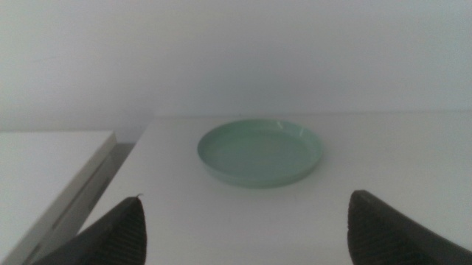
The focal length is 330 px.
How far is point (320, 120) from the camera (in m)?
0.61
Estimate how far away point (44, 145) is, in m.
0.57
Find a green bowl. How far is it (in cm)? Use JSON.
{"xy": [259, 153], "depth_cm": 51.1}
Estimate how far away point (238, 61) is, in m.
0.60
